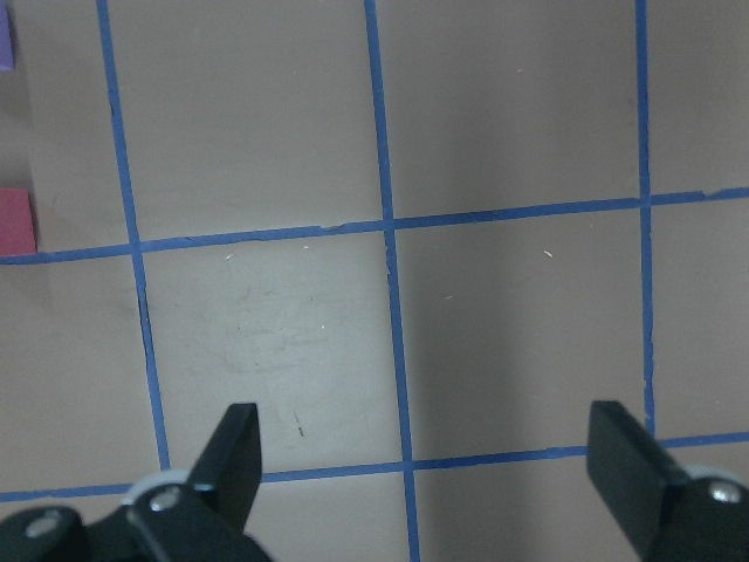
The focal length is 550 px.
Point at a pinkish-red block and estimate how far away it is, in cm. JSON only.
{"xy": [16, 227], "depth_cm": 49.3}
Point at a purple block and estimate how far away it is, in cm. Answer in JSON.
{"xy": [6, 49], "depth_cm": 48.4}
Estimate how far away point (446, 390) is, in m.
0.53
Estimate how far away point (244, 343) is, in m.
0.53
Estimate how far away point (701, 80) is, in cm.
49.7
